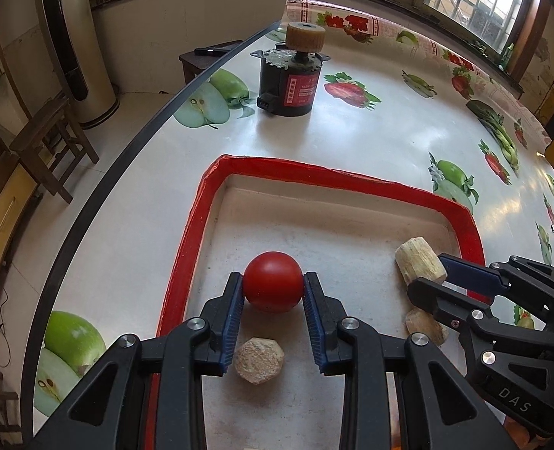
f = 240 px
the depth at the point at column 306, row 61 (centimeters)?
17.4 centimeters, roughly.
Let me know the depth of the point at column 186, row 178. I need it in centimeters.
The camera is 15.8 centimeters from the point at column 186, row 178.
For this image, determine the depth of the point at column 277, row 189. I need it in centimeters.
About 16.0 centimeters.
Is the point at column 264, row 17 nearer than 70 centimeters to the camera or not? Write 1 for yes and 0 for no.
0
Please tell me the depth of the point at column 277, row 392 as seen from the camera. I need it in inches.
It's about 4.2 inches away.
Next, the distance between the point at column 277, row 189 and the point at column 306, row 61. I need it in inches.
Around 5.0 inches.
